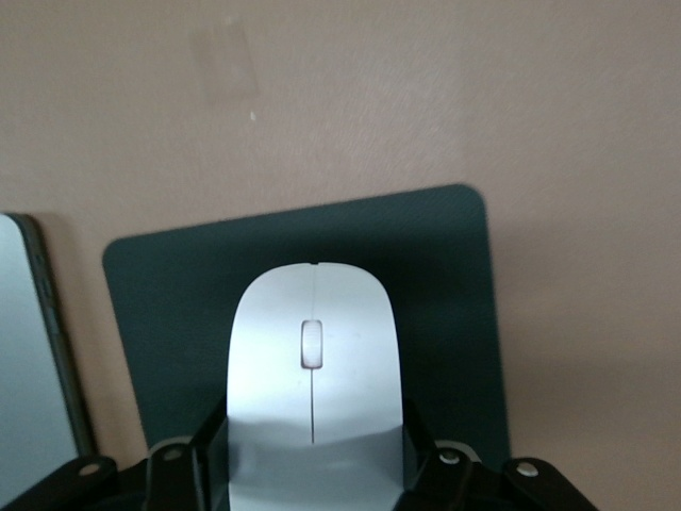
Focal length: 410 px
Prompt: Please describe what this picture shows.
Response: A white computer mouse rests over a dark mouse pad on a tan surface, with black gripper parts along the bottom edge and part of a grey, dark-edged object at the left.

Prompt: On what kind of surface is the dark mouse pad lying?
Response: A plain tan surface.

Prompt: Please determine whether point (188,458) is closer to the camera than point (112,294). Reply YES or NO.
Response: YES

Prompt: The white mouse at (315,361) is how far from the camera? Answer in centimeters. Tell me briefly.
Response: Looks like 13.5 cm.

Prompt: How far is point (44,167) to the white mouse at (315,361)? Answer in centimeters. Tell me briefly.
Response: Straight line: 14.0 cm.

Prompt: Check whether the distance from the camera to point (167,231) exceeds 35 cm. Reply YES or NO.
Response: NO

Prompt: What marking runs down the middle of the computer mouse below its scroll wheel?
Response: A thin dark line runs down the middle of the mouse below the scroll wheel.

